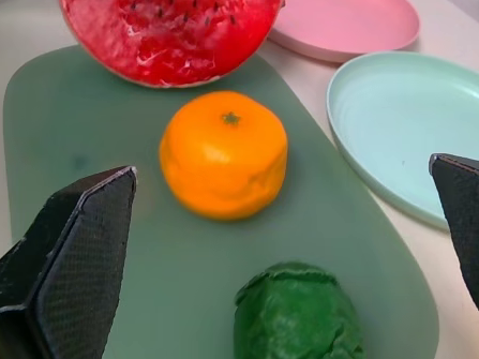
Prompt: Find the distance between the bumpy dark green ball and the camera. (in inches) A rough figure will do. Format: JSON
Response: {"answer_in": 6}

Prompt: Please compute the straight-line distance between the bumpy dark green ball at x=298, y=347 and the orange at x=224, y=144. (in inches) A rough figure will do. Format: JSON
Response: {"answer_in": 4}

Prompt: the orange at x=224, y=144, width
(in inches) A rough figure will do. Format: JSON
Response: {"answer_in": 3}

